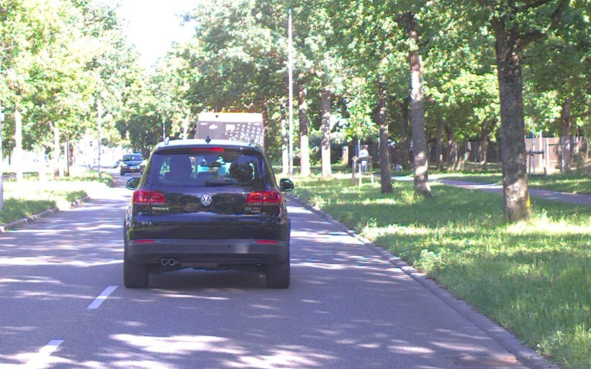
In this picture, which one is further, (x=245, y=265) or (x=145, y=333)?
(x=245, y=265)

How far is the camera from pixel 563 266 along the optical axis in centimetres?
2107

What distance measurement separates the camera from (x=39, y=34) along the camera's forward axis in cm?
5995

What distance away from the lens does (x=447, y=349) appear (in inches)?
564

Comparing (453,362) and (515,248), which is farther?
(515,248)

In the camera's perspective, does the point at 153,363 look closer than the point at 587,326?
Yes

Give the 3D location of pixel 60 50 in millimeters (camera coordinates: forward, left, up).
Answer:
(61354, 7916, 4480)

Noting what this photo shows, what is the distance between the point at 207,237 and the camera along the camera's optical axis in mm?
19022

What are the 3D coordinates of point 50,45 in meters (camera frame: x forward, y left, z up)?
(61.46, 8.29, 4.65)

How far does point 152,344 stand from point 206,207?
458 cm

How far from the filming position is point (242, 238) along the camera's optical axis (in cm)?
1880

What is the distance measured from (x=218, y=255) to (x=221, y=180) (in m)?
0.83

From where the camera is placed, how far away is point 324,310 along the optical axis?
1765 centimetres

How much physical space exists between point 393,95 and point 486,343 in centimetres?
4163

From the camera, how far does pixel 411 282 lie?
2121cm

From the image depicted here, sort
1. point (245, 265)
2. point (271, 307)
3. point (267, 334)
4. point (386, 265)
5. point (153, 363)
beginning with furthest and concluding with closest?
point (386, 265) > point (245, 265) > point (271, 307) > point (267, 334) > point (153, 363)

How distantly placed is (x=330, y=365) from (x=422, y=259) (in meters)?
11.9

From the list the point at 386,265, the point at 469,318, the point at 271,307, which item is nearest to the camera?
the point at 469,318

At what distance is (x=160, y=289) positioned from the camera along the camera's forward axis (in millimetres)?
19739

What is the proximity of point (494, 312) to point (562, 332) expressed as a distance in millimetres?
2727

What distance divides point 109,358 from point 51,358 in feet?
1.41

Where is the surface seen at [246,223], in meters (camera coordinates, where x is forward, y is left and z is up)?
(18.99, 0.52, -0.40)

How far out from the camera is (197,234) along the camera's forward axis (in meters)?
18.8
